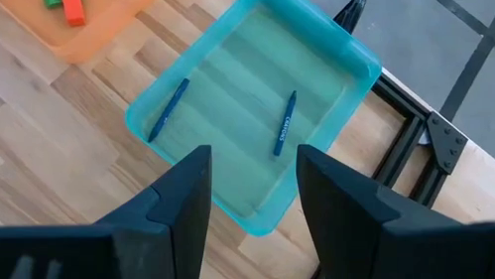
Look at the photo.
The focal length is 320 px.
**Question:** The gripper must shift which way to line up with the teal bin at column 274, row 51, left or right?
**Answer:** Right.

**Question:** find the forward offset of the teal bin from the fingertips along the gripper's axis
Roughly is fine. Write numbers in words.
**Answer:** Thirty-four centimetres.

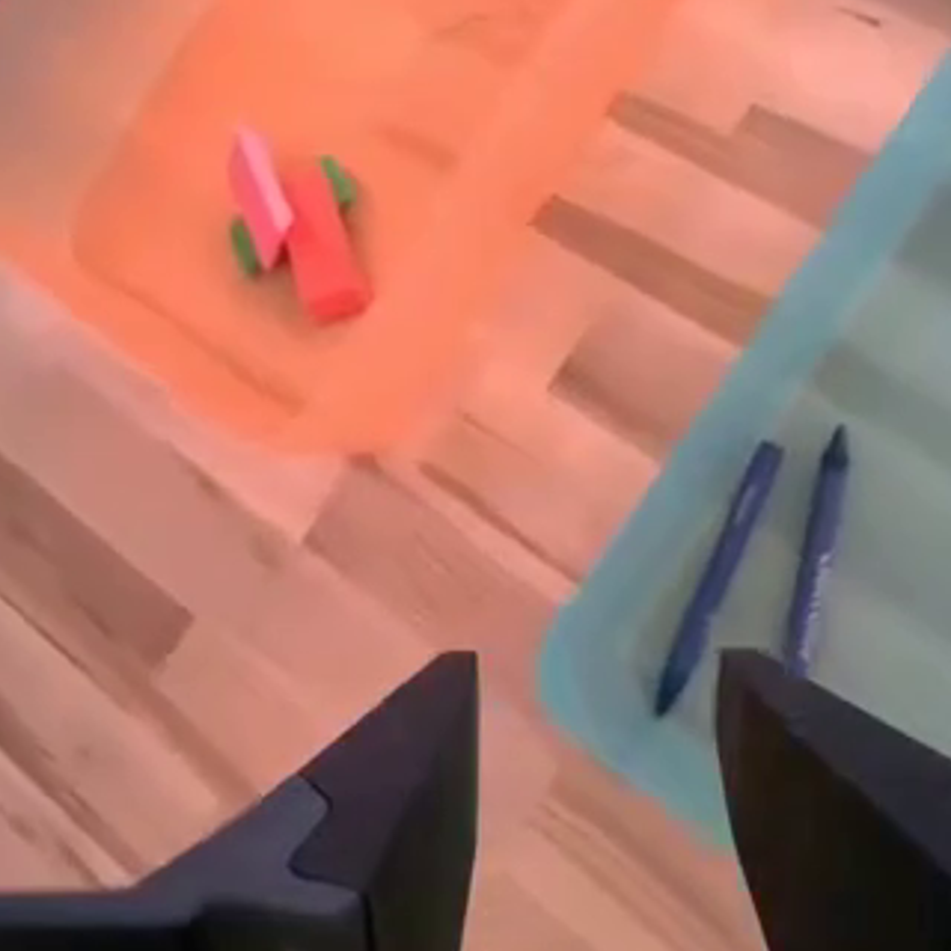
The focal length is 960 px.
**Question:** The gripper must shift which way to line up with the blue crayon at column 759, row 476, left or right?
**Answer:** Right.

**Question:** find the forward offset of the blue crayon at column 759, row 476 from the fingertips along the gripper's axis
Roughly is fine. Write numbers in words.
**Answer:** Eighteen centimetres.

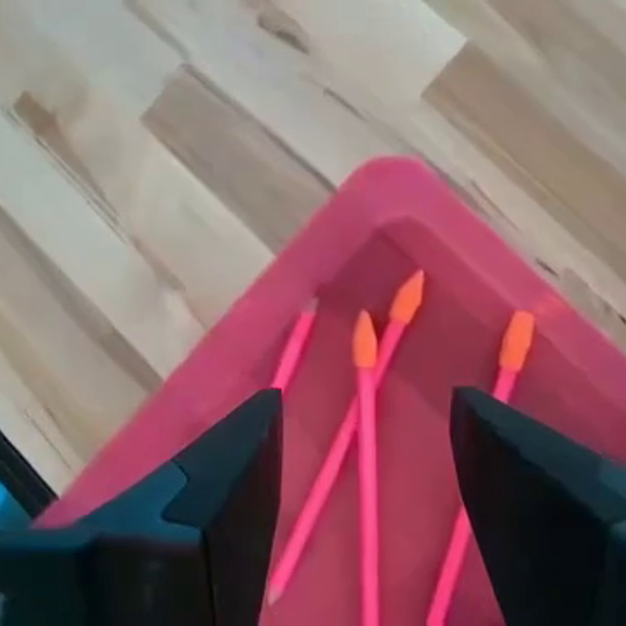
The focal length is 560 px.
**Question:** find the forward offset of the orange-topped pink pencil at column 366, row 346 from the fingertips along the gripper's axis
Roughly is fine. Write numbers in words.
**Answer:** Fifteen centimetres.

